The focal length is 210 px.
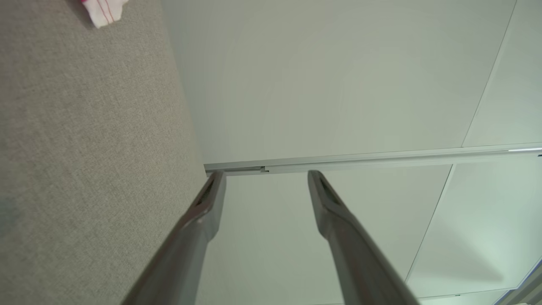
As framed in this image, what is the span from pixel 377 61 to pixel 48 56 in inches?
28.54

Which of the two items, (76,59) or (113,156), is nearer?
(76,59)

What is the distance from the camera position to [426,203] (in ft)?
3.05

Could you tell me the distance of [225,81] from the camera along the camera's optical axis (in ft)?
2.11

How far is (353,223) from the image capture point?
0.239 feet

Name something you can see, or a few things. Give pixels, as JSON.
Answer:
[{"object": "garment", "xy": [102, 9]}]

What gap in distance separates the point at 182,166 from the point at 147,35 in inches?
7.22

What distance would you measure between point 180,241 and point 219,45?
651 millimetres

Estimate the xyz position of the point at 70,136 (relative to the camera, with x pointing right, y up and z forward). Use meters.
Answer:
(-0.144, 0.019, 0.143)

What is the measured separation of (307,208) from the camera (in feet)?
3.01

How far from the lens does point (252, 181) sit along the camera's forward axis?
2.773 ft

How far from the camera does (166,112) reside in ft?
0.95

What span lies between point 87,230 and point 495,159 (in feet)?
4.09

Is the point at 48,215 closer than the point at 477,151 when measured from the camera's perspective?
Yes

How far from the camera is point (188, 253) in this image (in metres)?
0.07

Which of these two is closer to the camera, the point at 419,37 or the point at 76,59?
the point at 76,59

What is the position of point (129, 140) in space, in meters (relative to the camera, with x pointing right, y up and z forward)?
(-0.142, 0.022, 0.205)

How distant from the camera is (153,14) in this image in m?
0.28
